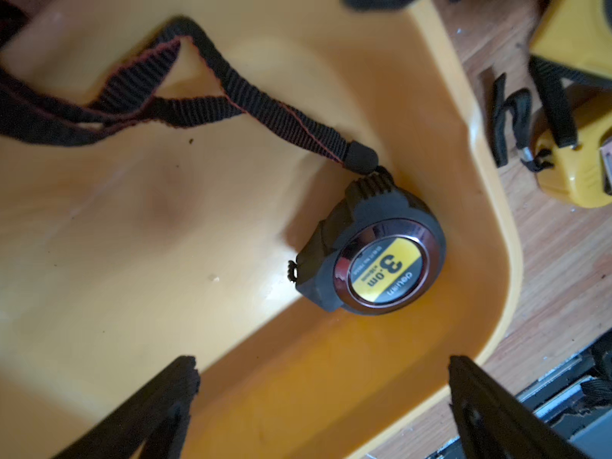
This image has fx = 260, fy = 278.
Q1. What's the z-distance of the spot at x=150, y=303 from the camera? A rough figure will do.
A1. The z-distance from the camera to the spot at x=150, y=303 is 15 cm.

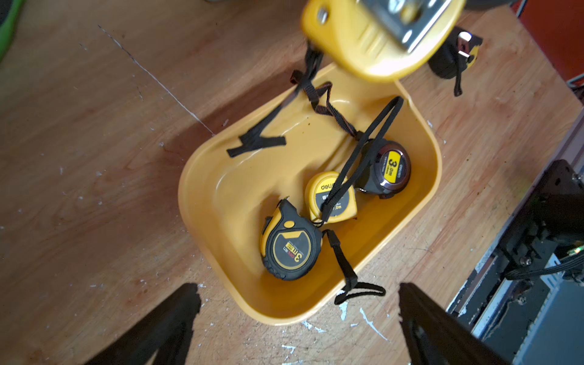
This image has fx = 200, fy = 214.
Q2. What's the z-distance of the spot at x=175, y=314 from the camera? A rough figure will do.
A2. The z-distance from the camera to the spot at x=175, y=314 is 8 cm.

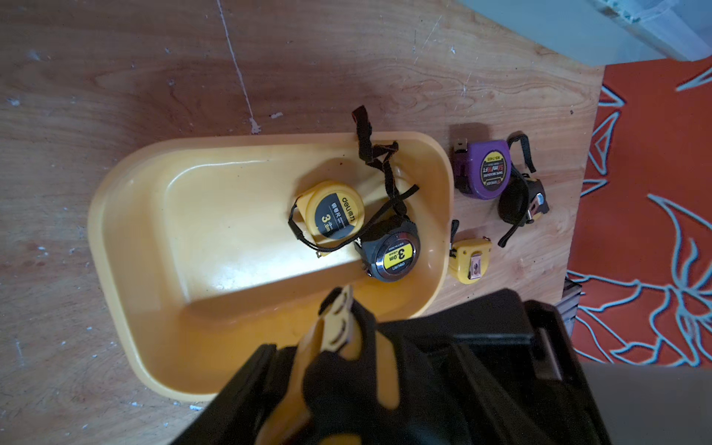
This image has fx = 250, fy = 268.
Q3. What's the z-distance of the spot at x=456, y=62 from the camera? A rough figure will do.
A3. The z-distance from the camera to the spot at x=456, y=62 is 28 cm.

